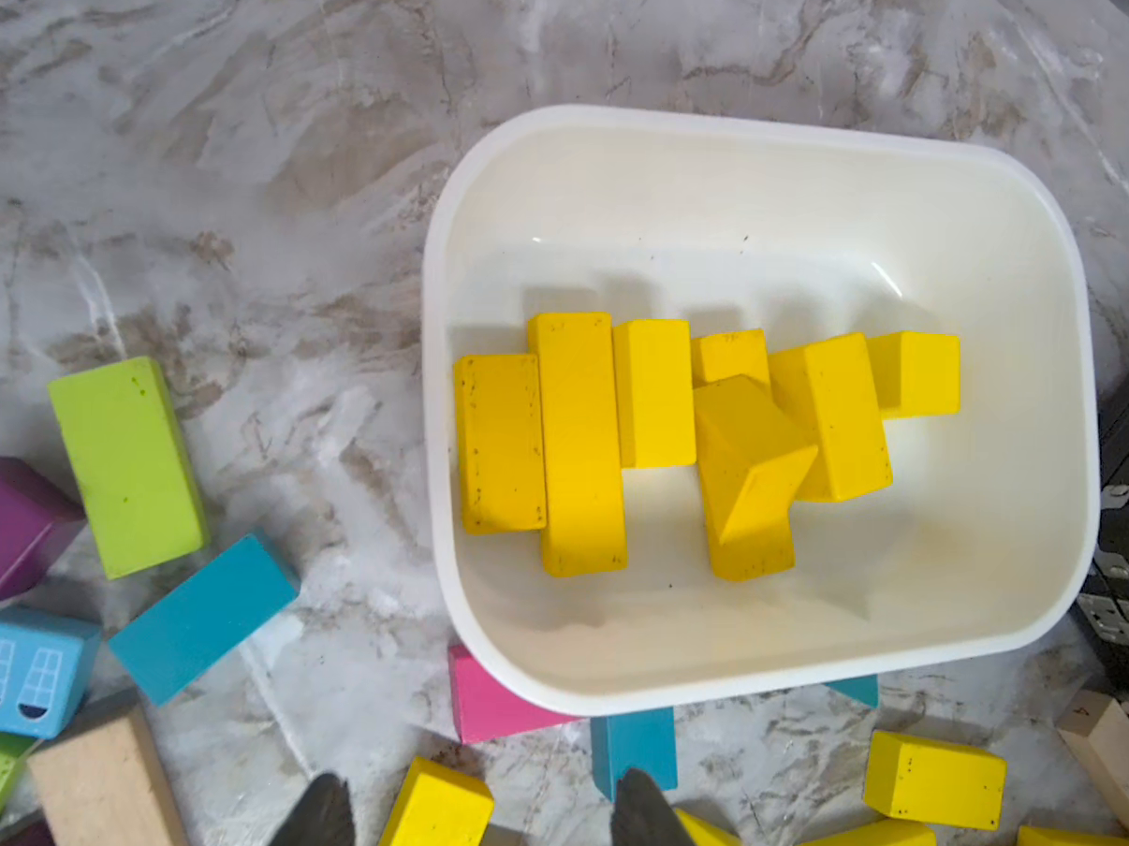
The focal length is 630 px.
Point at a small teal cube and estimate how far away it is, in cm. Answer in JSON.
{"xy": [31, 660], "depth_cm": 18.2}
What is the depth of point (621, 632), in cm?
22.2
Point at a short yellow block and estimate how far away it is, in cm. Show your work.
Location: (930, 780)
Edge pixels: (868, 771), (1002, 791)
Size in pixels = sqrt((1002 - 868)^2 + (791 - 771)^2) = 135 px
Real size: about 6.1 cm
Distance from the camera = focal length * real size / size in pixels = 630 * 6.1 / 135 = 28.5 cm
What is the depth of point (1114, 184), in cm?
32.1
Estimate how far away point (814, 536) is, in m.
0.266
